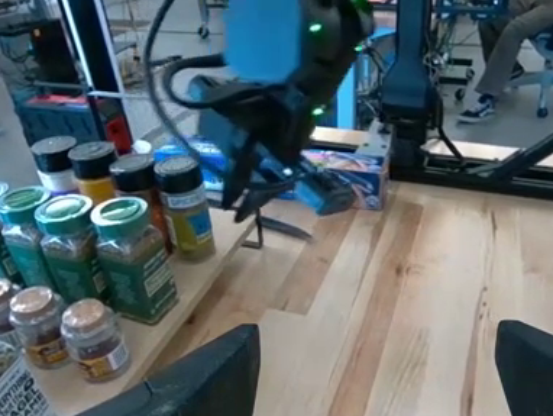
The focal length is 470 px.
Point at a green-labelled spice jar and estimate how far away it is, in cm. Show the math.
Pixel: (61, 215)
Endpoints: (44, 254), (94, 245)
Span in the image = sqrt((94 - 44)^2 + (254 - 245)^2) = 51 px
Physical span ≈ 4.3 cm
Distance from the camera = focal length * physical span / span in the image = 470 * 4.3 / 51 = 39.6 cm
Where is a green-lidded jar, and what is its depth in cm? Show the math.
Pixel: (132, 244)
Endpoints: (118, 197), (150, 324)
Span in the image = sqrt((150 - 118)^2 + (324 - 197)^2) = 131 px
Physical span ≈ 11.4 cm
Distance from the camera = focal length * physical span / span in the image = 470 * 11.4 / 131 = 40.9 cm
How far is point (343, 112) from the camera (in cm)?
269.3
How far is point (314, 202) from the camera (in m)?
0.383
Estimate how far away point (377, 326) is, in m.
0.486
